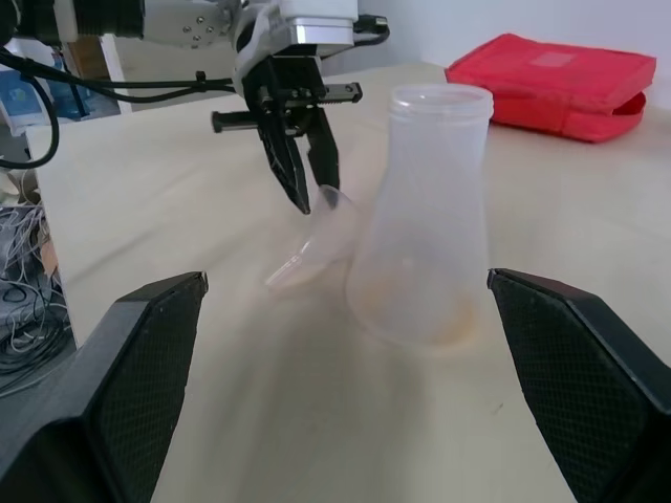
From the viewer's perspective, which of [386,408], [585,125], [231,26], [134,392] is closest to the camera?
[134,392]

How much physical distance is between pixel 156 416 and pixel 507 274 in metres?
0.079

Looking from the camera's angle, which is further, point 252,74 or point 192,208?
point 192,208

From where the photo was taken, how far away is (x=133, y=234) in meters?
0.358

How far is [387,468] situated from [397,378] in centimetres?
5.2

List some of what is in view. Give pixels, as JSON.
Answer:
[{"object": "funnel", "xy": [314, 247]}]

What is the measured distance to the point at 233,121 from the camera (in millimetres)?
294

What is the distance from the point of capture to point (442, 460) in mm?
186

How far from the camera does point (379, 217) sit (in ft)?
0.788

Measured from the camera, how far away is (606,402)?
0.205 ft

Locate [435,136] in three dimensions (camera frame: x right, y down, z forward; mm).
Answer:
(50, -52, 190)

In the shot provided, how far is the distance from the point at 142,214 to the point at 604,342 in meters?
0.392

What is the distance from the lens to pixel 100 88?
1.123 ft

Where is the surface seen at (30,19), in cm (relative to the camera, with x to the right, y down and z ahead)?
(-18.8, -14.7, 26.2)

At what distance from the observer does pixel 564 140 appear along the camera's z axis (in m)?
0.527

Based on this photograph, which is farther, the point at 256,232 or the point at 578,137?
the point at 578,137

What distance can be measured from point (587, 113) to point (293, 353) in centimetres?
48.0

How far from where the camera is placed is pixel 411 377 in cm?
22.7
